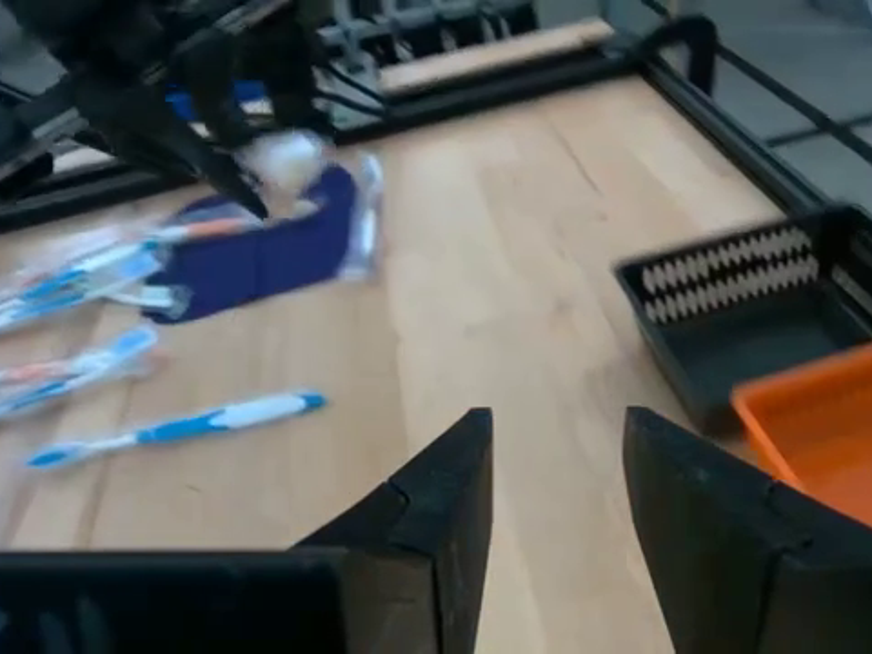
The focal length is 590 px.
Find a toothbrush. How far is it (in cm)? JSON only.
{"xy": [284, 406], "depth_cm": 37.3}
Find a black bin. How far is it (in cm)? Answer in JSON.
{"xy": [760, 298], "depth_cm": 37.6}
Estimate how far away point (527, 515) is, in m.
0.303
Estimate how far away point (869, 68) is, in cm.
234.2
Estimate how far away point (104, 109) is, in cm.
25.5
